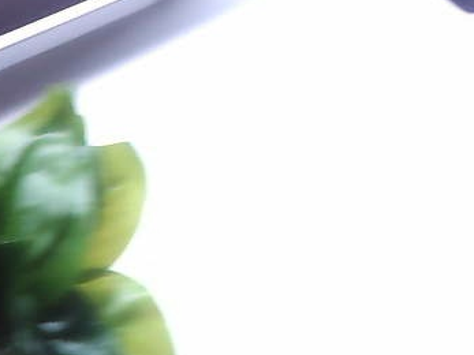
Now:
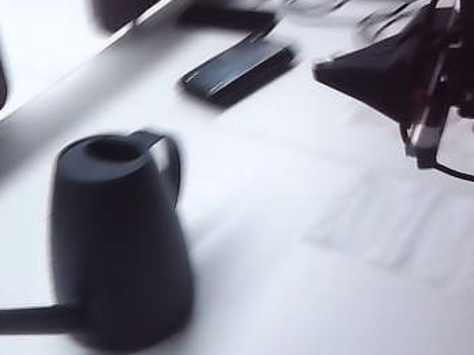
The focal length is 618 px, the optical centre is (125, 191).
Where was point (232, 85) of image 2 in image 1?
out of view
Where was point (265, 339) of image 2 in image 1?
[468, 291]
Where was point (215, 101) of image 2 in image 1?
out of view
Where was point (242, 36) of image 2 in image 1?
out of view
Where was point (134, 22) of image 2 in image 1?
out of view
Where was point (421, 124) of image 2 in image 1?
out of view
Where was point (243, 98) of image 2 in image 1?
out of view
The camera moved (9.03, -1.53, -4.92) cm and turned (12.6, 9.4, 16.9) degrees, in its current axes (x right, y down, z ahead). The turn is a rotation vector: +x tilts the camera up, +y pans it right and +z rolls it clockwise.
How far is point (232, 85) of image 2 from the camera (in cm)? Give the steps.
Same point in image 1: out of view, so can't triangulate
Estimated depth ≈ 86.1 cm
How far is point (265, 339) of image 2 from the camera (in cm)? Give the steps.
Same point in image 1: (468, 291)
Lens distortion: small
Without the rotation = (468, 291) rotated by (-12.6, -9.4, -16.9) degrees = (390, 333)
Parallax in x = 390 - 265 = 125 px
Pixels from centre = 390 - 125 = 265 px
Depth = (focal length * move right - pixels from centre * move ahead) / parallax = (618 * 9.03 - 265 * (-4.92)) / 125 = (5580.54 - (-1303.8)) / 125 = 6884.34 / 125 = 55.1 cm
